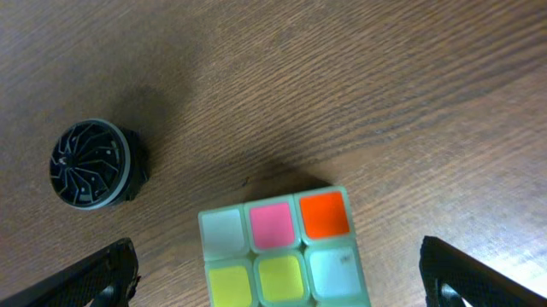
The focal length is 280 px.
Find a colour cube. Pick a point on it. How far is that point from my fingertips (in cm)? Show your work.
Where the fingertips would meet: pixel (270, 254), depth ~ 9.5 cm
Colour cube: pixel (282, 251), depth ~ 9.8 cm
Forward = object depth - fingertip depth = 9.8 - 9.5 = 0.3 cm
Right of the fingertips ~ 0.4 cm
Down from the fingertips ~ 0.0 cm
Straight-line distance = sqrt(forward**2 + right**2 + down**2) = sqrt(0.3**2 + 0.4**2 + 0.0**2) = 0.5 cm
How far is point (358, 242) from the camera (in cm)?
14.4
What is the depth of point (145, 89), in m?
0.182
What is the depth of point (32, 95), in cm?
20.0
